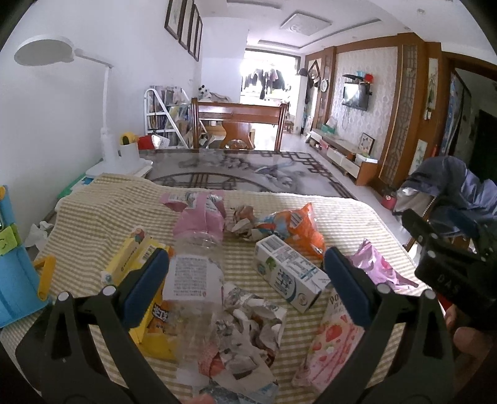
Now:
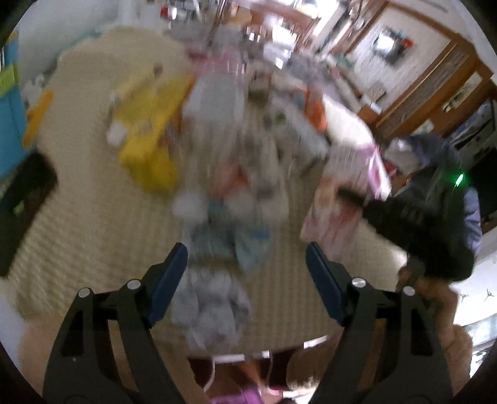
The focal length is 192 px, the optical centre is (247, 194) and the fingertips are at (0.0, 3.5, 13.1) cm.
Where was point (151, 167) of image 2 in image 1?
[148, 347]
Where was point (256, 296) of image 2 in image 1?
out of view
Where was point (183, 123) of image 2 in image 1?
[167, 304]
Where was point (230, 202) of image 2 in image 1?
[215, 378]
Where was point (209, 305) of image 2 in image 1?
out of view
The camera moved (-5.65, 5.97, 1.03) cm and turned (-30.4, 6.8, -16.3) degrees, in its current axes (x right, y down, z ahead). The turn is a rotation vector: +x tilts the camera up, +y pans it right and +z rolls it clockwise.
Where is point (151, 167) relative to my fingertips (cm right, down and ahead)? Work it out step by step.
Match in image 1: (148, 347)
Lens distortion: too large to triangulate
Estimated depth ≈ 14.5 cm
Right of the camera ≈ -8.0 cm
Down from the camera ≈ -2.3 cm
Offset = (right, down, depth) - fingertips = (-8.0, -2.3, 14.5) - (0.0, 3.5, 13.1) = (-8.0, -5.8, 1.4) cm
Would closing now pinch that exact spot? no
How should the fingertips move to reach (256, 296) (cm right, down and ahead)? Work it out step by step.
Match in image 1: out of view, so can't triangulate
Estimated depth ≈ 17.3 cm
Right of the camera ≈ 0.9 cm
Down from the camera ≈ 10.2 cm
Offset = (right, down, depth) - fingertips = (0.9, 10.2, 17.3) - (0.0, 3.5, 13.1) = (0.9, 6.7, 4.2) cm
Would closing now pinch that exact spot? no
